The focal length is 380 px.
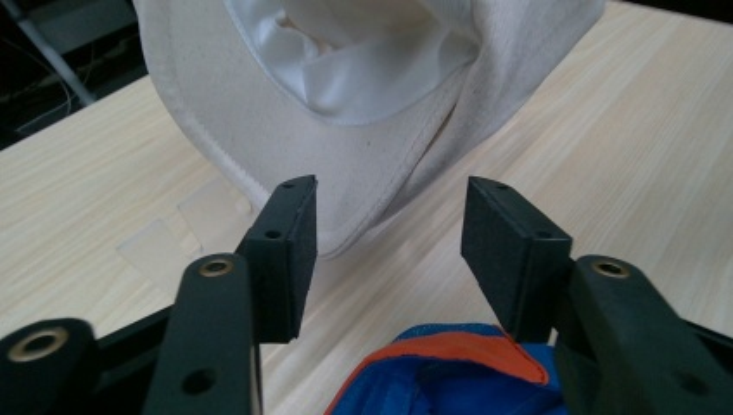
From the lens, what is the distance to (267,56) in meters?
0.190

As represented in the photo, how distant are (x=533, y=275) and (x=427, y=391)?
0.124 m

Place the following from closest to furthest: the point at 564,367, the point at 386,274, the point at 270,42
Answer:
the point at 564,367, the point at 270,42, the point at 386,274

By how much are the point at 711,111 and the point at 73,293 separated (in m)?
0.502

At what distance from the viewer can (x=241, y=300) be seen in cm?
6.5

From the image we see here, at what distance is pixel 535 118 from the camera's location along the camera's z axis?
0.317m

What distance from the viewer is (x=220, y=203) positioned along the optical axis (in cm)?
22.3

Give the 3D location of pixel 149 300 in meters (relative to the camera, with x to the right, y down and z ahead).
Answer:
(-0.143, 0.061, 0.246)

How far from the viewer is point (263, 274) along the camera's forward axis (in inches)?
3.17

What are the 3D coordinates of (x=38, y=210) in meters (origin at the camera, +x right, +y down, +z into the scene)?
(-0.271, 0.002, 0.307)

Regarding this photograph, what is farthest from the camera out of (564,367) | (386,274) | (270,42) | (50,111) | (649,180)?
(50,111)

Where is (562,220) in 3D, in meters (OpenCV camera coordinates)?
(0.133, 0.009, 0.253)

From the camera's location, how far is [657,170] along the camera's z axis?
10.67 inches

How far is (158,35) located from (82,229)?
194 millimetres

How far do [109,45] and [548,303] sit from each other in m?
2.123

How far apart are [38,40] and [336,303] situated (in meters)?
1.590

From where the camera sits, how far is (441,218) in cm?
26.3

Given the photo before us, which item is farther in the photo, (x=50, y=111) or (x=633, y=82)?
(x=50, y=111)

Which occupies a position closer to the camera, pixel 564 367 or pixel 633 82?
pixel 564 367

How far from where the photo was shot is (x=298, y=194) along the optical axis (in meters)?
0.102

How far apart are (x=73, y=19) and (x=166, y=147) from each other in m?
1.374

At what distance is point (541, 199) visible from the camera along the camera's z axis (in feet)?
0.870

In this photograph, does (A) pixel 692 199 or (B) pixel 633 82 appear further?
(B) pixel 633 82
